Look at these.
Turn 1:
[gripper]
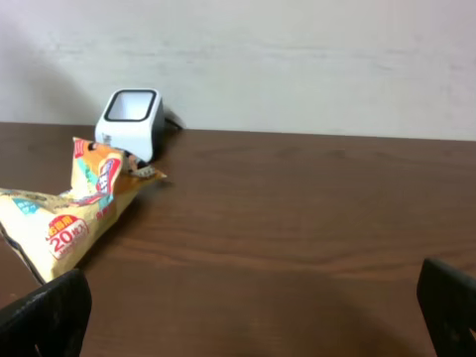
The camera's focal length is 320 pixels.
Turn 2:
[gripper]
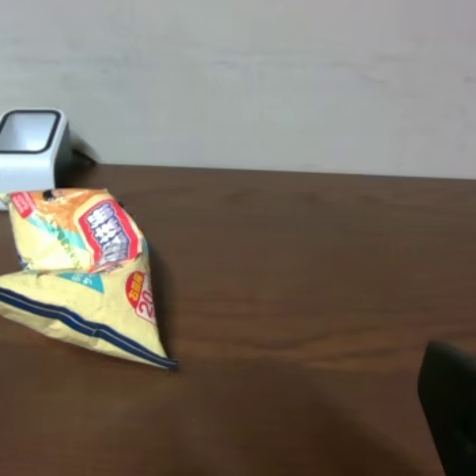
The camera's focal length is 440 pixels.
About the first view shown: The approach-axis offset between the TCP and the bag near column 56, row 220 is 0.184 m.
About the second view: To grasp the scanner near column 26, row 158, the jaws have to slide left.
